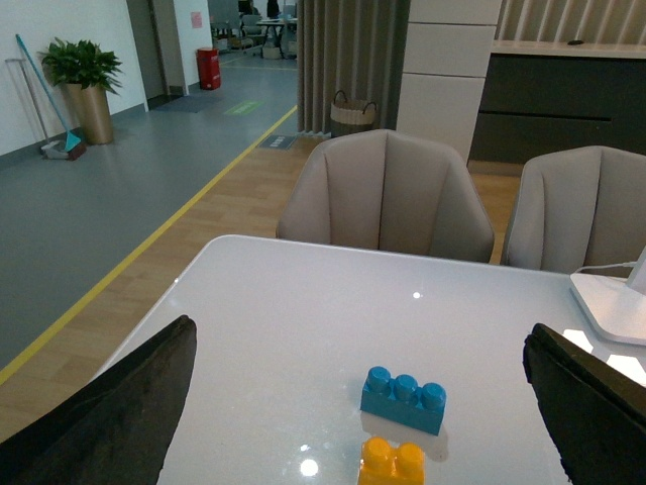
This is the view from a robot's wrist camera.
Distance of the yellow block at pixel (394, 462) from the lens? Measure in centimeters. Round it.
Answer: 38cm.
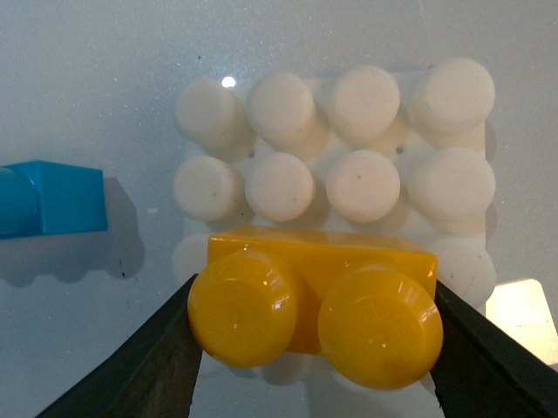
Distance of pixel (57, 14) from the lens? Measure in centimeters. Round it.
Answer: 19cm.
